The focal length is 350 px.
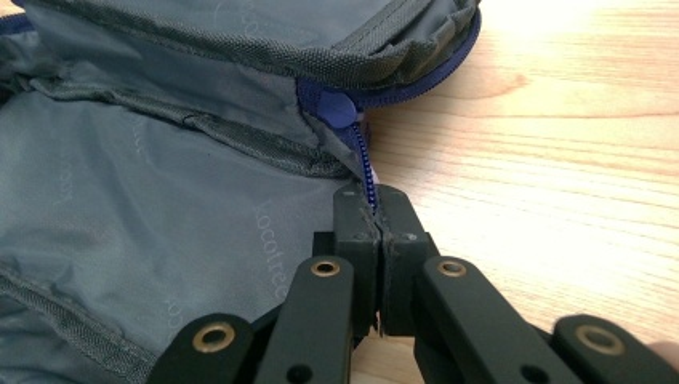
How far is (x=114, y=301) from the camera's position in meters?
0.128

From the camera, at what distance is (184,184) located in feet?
0.479

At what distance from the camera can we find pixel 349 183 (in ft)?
0.409

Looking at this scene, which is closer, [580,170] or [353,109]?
[353,109]

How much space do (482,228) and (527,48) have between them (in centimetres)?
8.1

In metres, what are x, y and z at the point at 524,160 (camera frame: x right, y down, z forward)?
(0.071, -0.012, 0.133)

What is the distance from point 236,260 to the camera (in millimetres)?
122

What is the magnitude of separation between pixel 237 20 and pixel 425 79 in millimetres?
66

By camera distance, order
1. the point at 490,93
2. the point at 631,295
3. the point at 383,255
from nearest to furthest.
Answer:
the point at 383,255 < the point at 631,295 < the point at 490,93

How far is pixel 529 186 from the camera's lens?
13.0 centimetres

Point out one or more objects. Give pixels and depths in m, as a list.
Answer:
- case (159, 160): 0.156 m

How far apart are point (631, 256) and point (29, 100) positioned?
10.99 inches

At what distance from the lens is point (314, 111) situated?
105mm

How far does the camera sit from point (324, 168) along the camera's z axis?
0.130m

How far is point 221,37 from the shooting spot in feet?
0.348

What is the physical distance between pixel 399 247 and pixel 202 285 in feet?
0.258

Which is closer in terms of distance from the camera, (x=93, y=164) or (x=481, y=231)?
(x=481, y=231)

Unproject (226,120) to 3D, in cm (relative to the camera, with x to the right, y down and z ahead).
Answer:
(-4.9, -3.1, 15.3)
